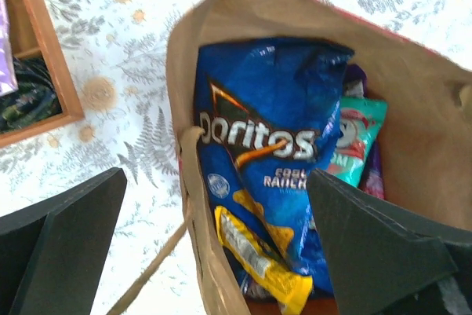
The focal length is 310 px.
Looking at the image, the bag seen at 426,141 is positioned relative to the yellow packet seen at 289,288 in this vertical direction: up.
With the camera unmoved, the horizontal direction the bag seen at 426,141 must move in to be centred is left.
Increasing the gripper's distance from the yellow packet seen at 289,288 requires a lateral move to the left.
